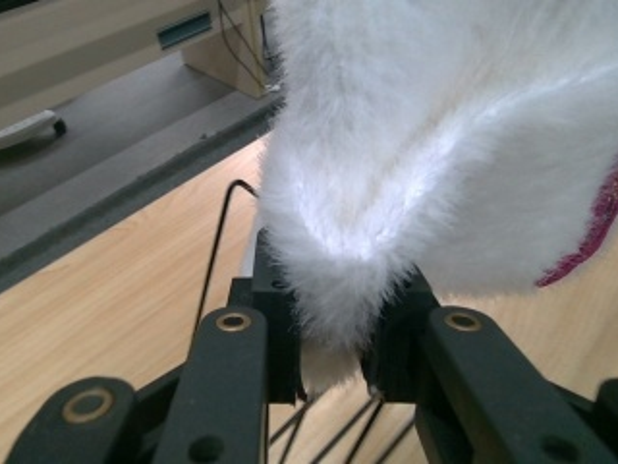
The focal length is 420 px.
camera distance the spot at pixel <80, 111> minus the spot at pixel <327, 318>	164 cm
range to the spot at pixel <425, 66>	9 cm
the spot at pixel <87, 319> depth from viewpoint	37 cm
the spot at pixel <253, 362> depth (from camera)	6 cm
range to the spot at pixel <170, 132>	158 cm
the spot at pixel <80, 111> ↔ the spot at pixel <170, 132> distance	49 cm
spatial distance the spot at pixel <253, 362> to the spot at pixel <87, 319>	37 cm
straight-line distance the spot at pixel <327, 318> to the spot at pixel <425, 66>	5 cm
